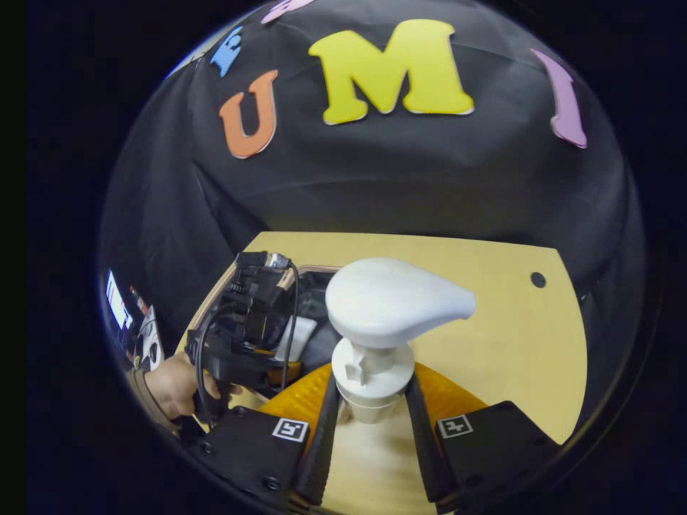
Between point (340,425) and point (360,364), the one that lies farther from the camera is point (340,425).
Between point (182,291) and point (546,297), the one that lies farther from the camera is point (182,291).
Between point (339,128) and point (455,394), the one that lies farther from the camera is point (339,128).
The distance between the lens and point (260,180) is 65.6 centimeters.
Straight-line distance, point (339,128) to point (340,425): 69.0 centimeters.
